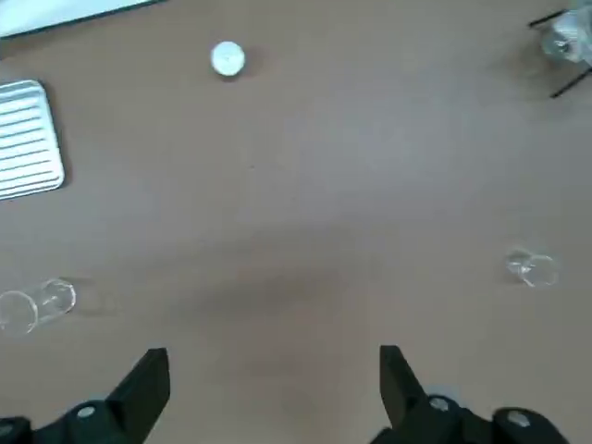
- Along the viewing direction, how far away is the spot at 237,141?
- About 24 inches.
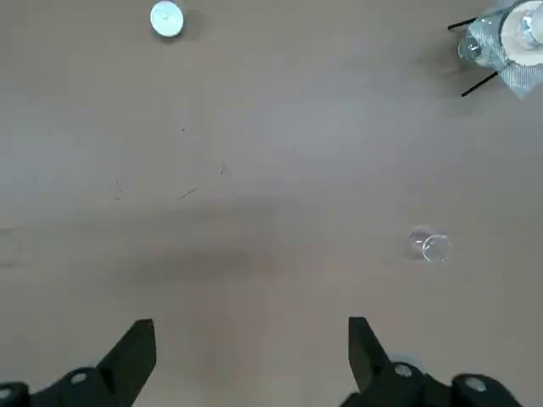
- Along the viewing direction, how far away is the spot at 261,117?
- About 23 inches.
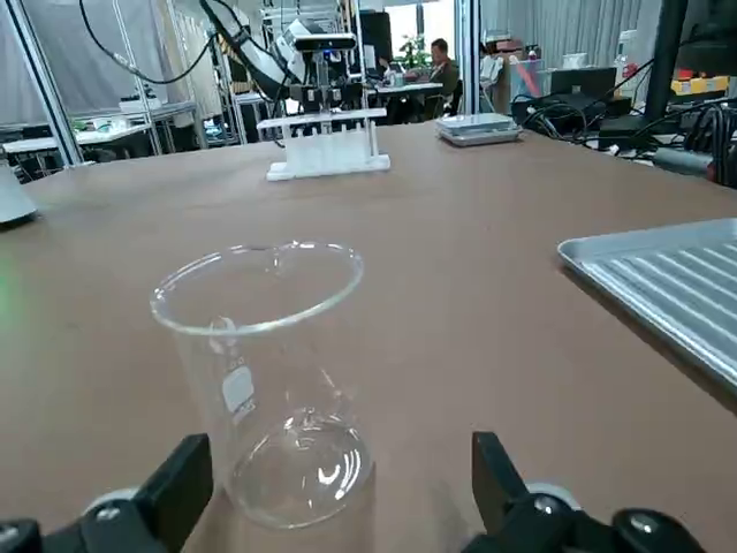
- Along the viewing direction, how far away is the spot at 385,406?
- About 9 inches.
